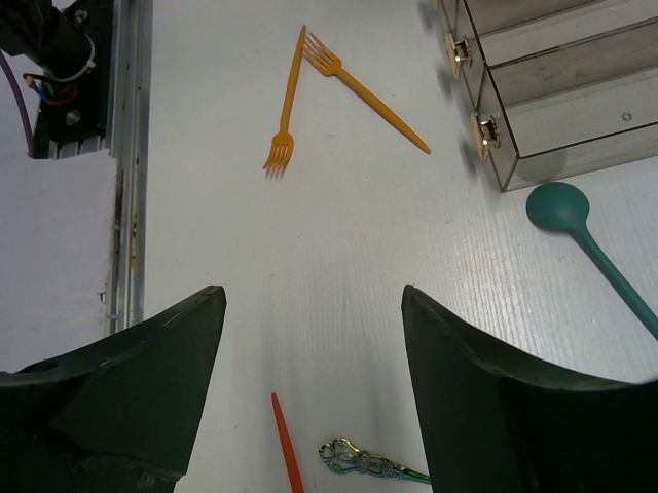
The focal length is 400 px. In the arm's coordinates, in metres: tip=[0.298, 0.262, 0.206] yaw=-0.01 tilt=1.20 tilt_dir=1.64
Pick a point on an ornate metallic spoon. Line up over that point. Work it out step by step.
Ornate metallic spoon: pixel (341, 456)
Going straight down, the gripper lands at: (370, 341)
Error right in the picture ≈ -0.025 m
Error up in the picture ≈ -0.087 m
Picture right, in the arm's axes = (cos(yaw), sin(yaw)) = (cos(-0.01), sin(-0.01)) = (1.000, -0.010)
Picture up, in the arm's axes = (-sin(yaw), cos(yaw)) = (0.010, 1.000)
Move = error right · picture right + error up · picture up = -0.025 · (1.000, -0.010) + (-0.087) · (0.010, 1.000) = (-0.026, -0.087) m
Target = tip + move = (0.298, 0.262) + (-0.026, -0.087) = (0.272, 0.175) m
Length of the move = √((-0.026)² + (-0.087)²) = 0.091 m
Lined up already (within 0.02 m)? 0.091 ≥ 0.02, so no
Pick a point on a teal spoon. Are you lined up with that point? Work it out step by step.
Teal spoon: pixel (556, 205)
Going straight down, the gripper lands at: (370, 341)
Error right in the picture ≈ 0.149 m
Error up in the picture ≈ 0.098 m
Picture right, in the arm's axes = (cos(yaw), sin(yaw)) = (cos(-0.01), sin(-0.01)) = (1.000, -0.010)
Picture up, in the arm's axes = (-sin(yaw), cos(yaw)) = (0.010, 1.000)
Move = error right · picture right + error up · picture up = 0.149 · (1.000, -0.010) + 0.098 · (0.010, 1.000) = (0.150, 0.097) m
Target = tip + move = (0.298, 0.262) + (0.150, 0.097) = (0.448, 0.359) m
Length of the move = √(0.150² + 0.097²) = 0.179 m
Lined up (within 0.02 m)? 0.179 ≥ 0.02, so no
